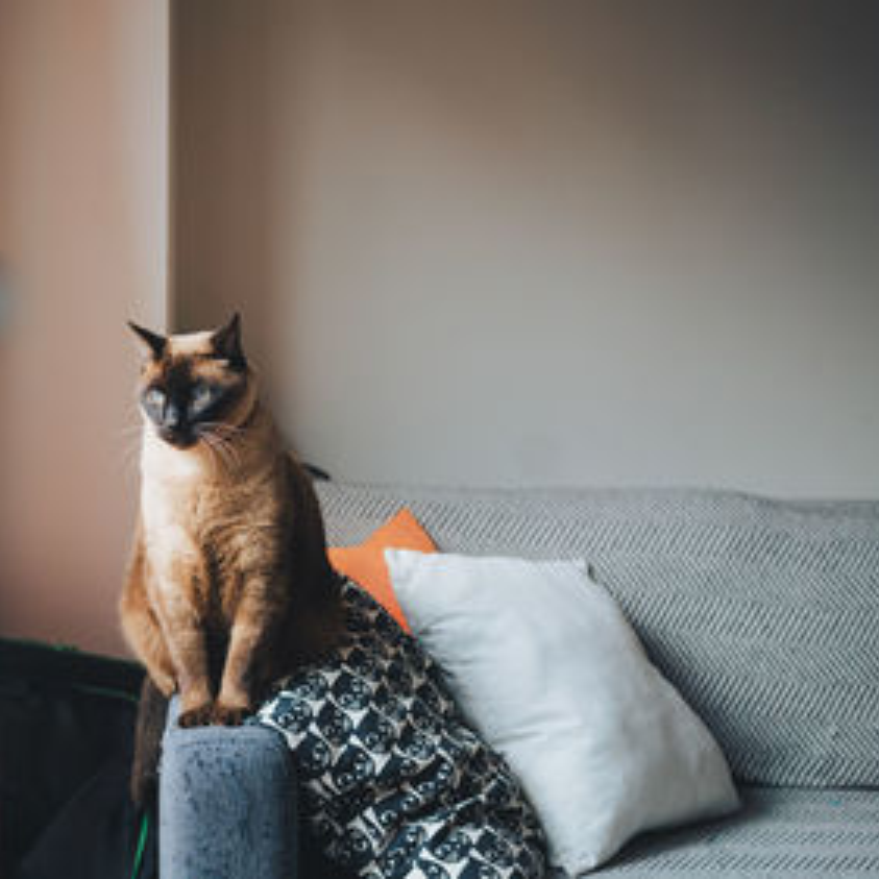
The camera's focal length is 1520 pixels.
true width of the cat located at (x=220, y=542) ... 0.19 m
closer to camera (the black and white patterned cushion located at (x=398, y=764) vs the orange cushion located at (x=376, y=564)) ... the black and white patterned cushion
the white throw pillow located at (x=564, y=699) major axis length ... 0.42 m
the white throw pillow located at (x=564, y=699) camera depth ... 1.66 m
